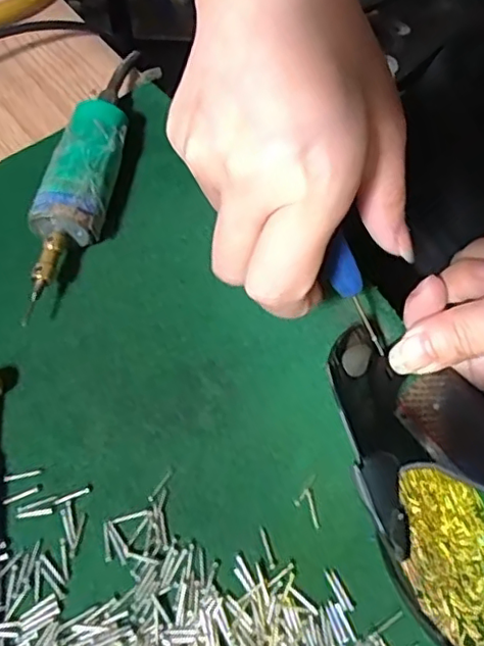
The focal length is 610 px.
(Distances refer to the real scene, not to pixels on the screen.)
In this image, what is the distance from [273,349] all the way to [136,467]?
0.065 meters

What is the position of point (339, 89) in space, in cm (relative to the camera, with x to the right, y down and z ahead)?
(3.0, -7.2, 17.2)

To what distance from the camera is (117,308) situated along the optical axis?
260 mm

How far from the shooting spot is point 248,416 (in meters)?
0.244

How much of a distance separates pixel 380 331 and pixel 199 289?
0.256ft

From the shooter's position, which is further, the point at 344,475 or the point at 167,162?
the point at 167,162

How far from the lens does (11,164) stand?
0.950ft

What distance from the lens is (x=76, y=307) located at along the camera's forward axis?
0.261 meters

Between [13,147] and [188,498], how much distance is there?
0.603 ft

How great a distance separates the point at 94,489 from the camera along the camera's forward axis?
0.776 feet

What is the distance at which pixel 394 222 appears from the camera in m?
0.215

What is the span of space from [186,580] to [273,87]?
16.2 cm

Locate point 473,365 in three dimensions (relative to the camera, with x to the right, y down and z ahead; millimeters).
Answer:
(90, 14, 238)

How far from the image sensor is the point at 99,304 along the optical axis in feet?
0.854

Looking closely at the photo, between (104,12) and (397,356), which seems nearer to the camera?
(397,356)

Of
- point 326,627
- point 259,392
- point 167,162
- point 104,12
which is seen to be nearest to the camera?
point 326,627

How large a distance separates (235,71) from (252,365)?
0.118 metres

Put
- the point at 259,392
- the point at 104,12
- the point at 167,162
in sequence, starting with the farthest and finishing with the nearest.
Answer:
the point at 104,12 > the point at 167,162 > the point at 259,392

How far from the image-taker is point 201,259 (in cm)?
27.0

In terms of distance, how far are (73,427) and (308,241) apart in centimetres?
11.9

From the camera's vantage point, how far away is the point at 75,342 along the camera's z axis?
0.256 meters

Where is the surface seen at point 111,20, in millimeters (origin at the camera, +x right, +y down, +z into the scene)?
(-318, -737, 1376)

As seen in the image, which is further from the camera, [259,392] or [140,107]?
[140,107]
